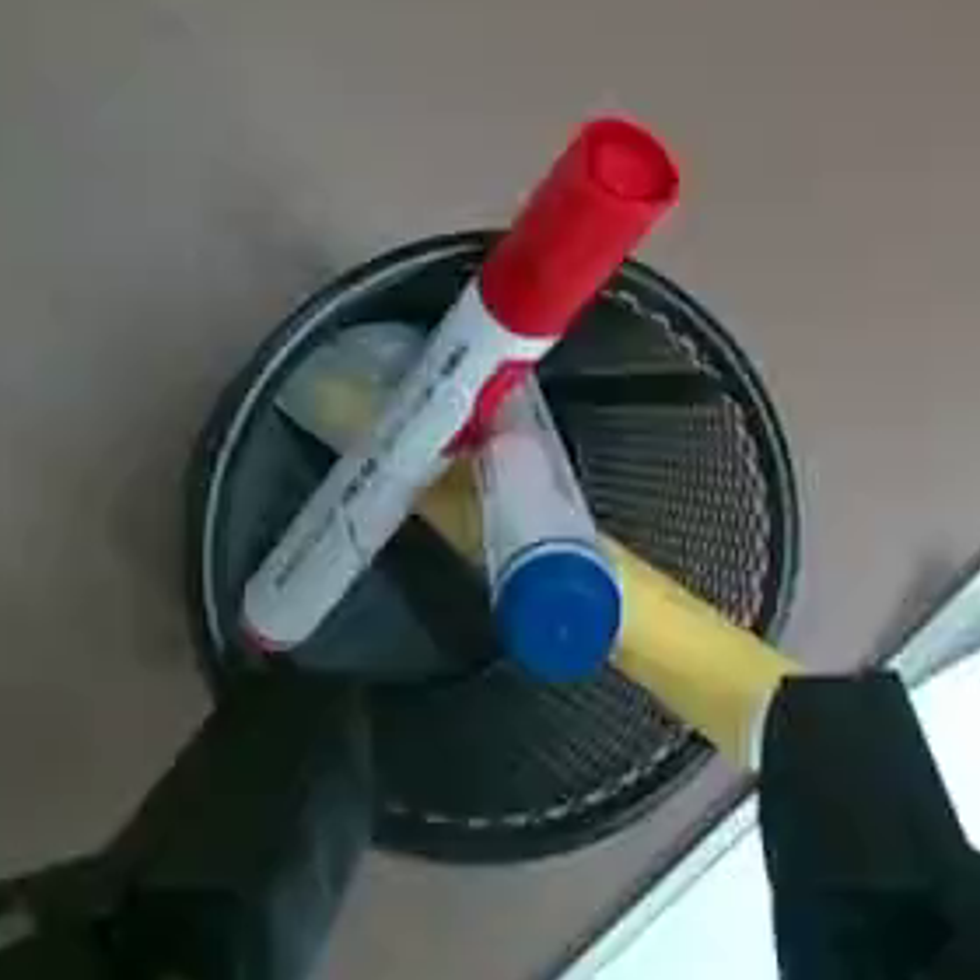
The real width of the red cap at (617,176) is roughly 1.4 cm.
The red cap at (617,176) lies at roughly 16.9 cm from the camera.
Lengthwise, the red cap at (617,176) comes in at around 3.3 cm.
